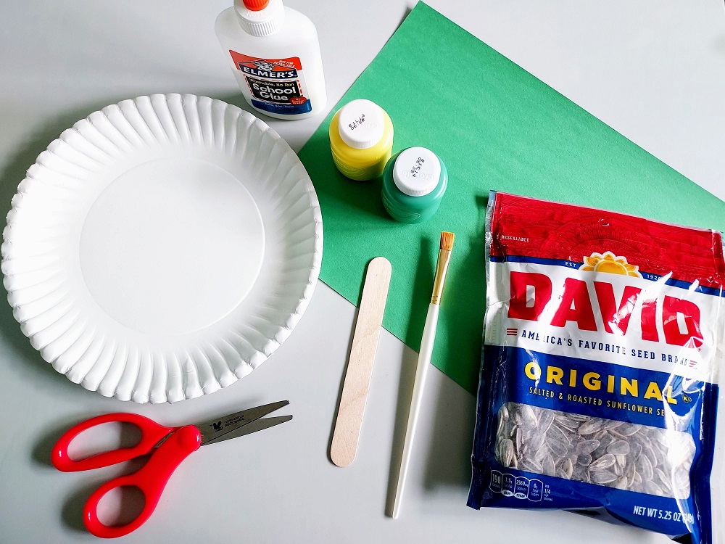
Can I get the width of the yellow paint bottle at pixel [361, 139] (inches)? 1.6 inches.
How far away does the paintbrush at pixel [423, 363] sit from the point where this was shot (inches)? 15.7 inches.
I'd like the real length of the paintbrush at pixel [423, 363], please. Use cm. 20.3 centimetres.
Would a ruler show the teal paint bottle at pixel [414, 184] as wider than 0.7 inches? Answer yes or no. Yes.
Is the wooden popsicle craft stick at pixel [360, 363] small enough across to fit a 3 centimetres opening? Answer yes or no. Yes.
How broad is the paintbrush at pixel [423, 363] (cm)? 0.8 centimetres.
